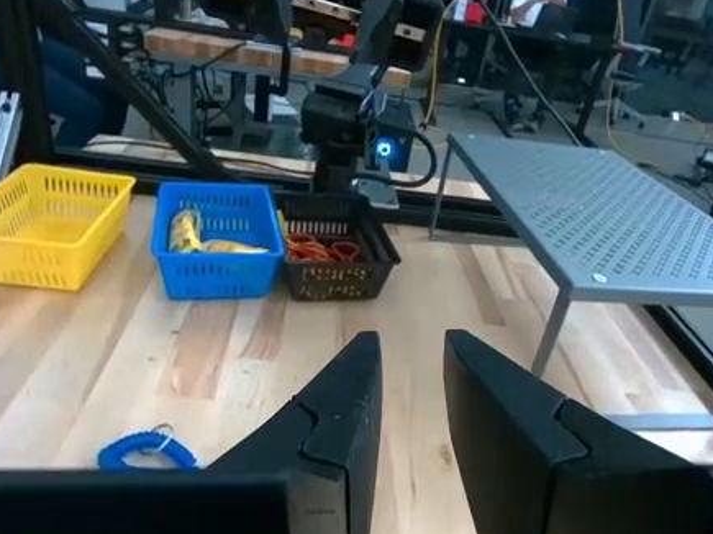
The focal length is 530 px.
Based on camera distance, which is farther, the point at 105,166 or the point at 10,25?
the point at 105,166

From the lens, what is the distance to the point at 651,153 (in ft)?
13.397

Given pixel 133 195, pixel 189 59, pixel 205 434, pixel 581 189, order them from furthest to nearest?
1. pixel 189 59
2. pixel 133 195
3. pixel 581 189
4. pixel 205 434

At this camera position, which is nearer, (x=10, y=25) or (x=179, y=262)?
(x=179, y=262)

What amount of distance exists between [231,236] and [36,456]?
31.3cm

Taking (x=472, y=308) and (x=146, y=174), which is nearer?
(x=472, y=308)

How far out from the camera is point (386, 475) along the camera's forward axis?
14.36 inches

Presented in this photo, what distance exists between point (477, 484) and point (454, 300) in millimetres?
486

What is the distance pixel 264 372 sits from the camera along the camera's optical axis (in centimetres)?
43.4

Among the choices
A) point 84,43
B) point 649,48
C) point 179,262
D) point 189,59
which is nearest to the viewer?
point 179,262

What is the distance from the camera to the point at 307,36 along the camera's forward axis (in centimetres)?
43.8

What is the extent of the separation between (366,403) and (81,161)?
723 mm

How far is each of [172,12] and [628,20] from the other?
3917mm

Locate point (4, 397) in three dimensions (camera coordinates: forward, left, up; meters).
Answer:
(0.377, 0.245, -0.091)

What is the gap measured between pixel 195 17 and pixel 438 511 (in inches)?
68.76

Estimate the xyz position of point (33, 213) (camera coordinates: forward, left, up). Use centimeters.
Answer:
(56.3, 33.5, 5.5)

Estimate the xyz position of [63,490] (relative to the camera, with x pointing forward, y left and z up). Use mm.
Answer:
(35, 19, -15)

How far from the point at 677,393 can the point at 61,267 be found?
0.560 m

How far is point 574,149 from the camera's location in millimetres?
633

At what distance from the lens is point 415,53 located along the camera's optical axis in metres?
0.446

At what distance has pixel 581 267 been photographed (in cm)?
37.3

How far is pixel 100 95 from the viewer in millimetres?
1663

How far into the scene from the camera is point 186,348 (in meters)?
0.444
